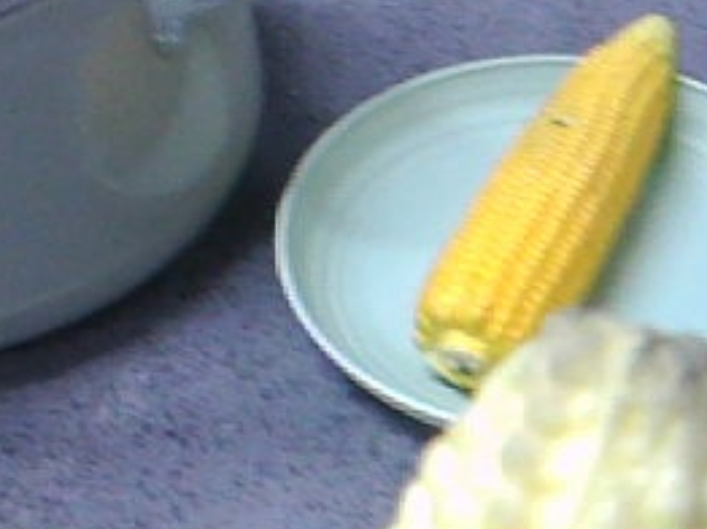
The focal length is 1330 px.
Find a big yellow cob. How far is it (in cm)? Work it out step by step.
Location: (527, 252)
Edge pixels: (500, 164), (617, 237)
Size in the image = √((617 - 500)² + (237 - 164)²) = 138 px
Real size ≈ 5.0 cm
Depth = focal length × real size / size in the image = 1330 × 5.0 / 138 = 48.2 cm
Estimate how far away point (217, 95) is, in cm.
44.8
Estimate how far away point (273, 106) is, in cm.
55.2
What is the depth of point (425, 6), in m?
0.599
